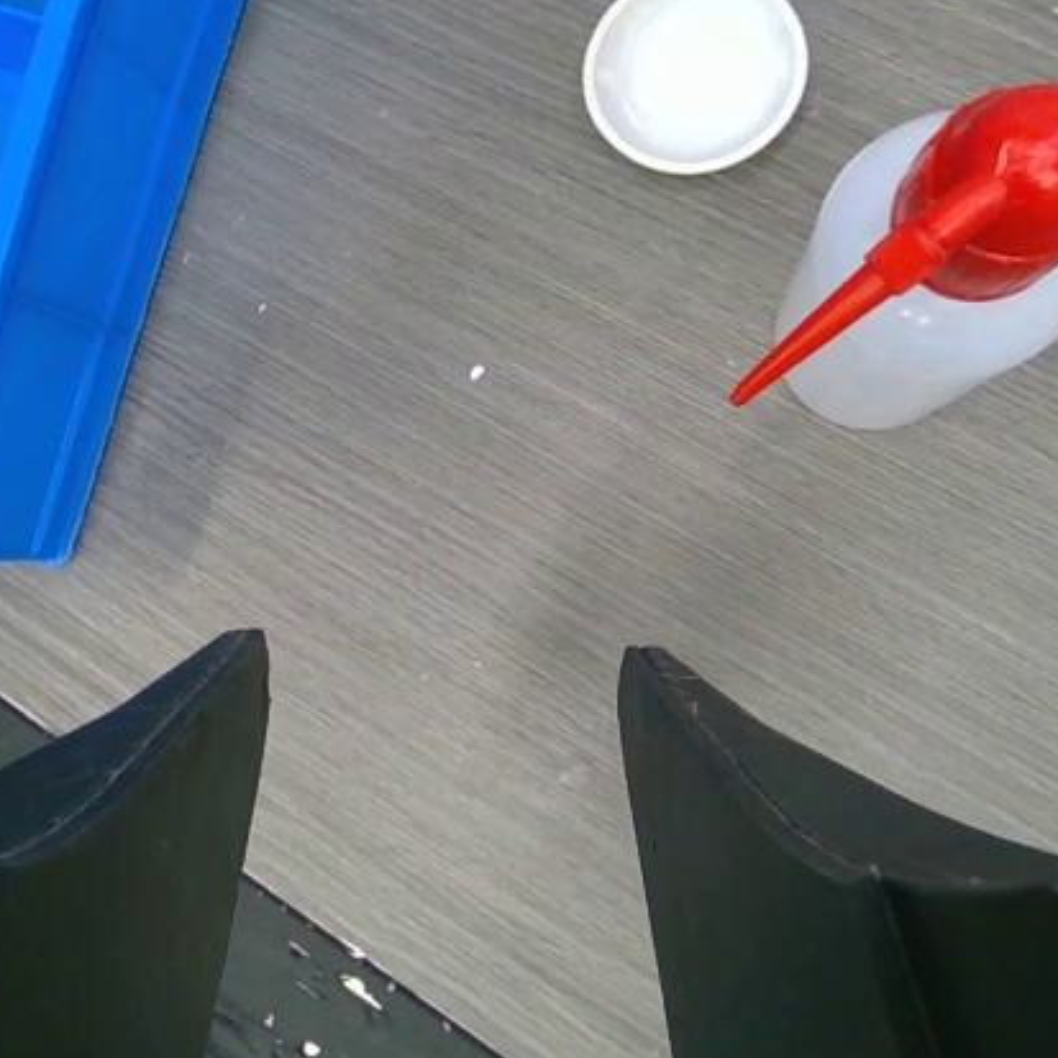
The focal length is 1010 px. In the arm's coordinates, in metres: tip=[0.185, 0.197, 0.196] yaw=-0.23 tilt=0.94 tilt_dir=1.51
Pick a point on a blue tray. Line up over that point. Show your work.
Blue tray: pixel (52, 178)
Where the gripper would land: (574, 631)
Offset right in the image ≈ -0.141 m
Offset up in the image ≈ 0.131 m
Image right, in the arm's axes = (cos(yaw), sin(yaw)) = (cos(-0.23), sin(-0.23)) = (0.974, -0.228)
Image up, in the arm's axes = (-sin(yaw), cos(yaw)) = (0.228, 0.974)
Move = offset right * image right + offset up * image up = -0.141 * (0.974, -0.228) + 0.131 * (0.228, 0.974) = (-0.107, 0.160) m
New position = tip + move = (0.185, 0.197) + (-0.107, 0.160) = (0.078, 0.357) m
Distance to move = sqrt((-0.107)^2 + 0.160^2) = 0.192 m
Lined up to begin with (within 0.02 m)? 0.192 >= 0.02, so no
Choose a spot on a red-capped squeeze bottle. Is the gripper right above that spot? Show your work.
Red-capped squeeze bottle: pixel (951, 260)
Where the gripper would land: (574, 631)
Offset right in the image ≈ 0.085 m
Offset up in the image ≈ 0.073 m
Image right, in the arm's axes = (cos(yaw), sin(yaw)) = (cos(-0.23), sin(-0.23)) = (0.974, -0.228)
Image up, in the arm's axes = (-sin(yaw), cos(yaw)) = (0.228, 0.974)
Move = offset right * image right + offset up * image up = 0.085 * (0.974, -0.228) + 0.073 * (0.228, 0.974) = (0.099, 0.052) m
New position = tip + move = (0.185, 0.197) + (0.099, 0.052) = (0.284, 0.249) m
Distance to move = sqrt(0.099^2 + 0.052^2) = 0.112 m
Lined up (within 0.02 m)? 0.112 >= 0.02, so no
